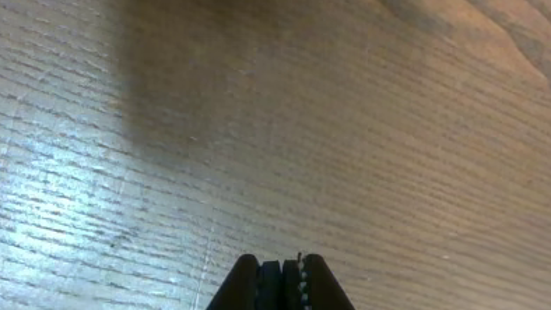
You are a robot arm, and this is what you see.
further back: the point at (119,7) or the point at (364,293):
The point at (364,293)
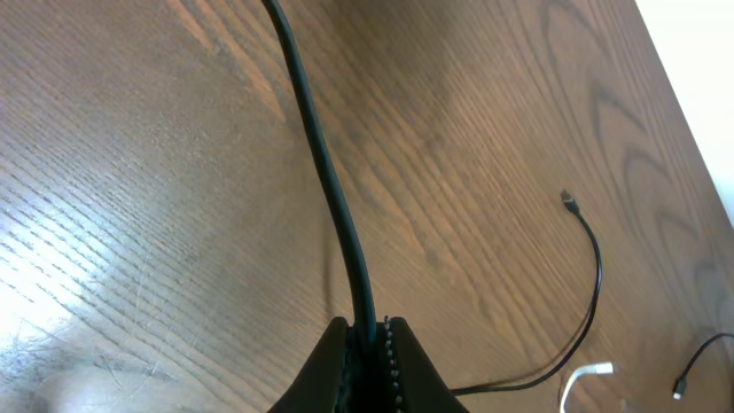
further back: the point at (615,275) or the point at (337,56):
The point at (615,275)
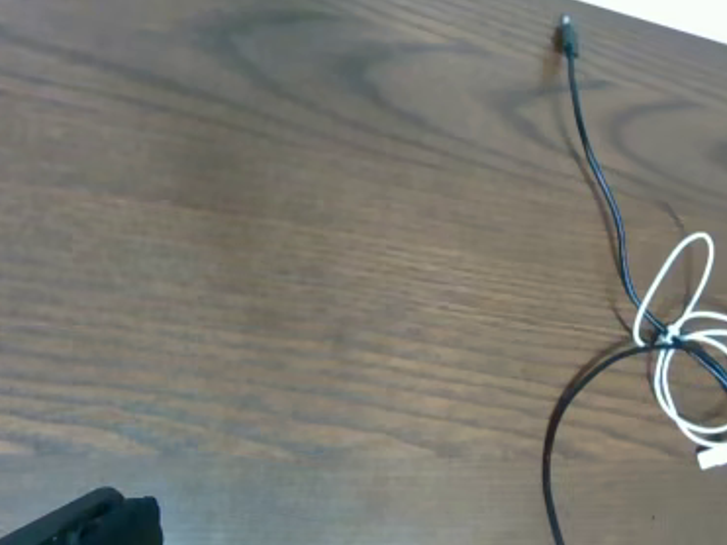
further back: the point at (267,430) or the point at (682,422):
The point at (682,422)
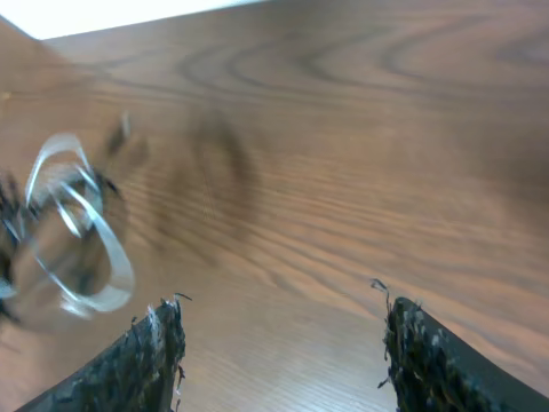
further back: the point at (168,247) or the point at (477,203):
The point at (168,247)
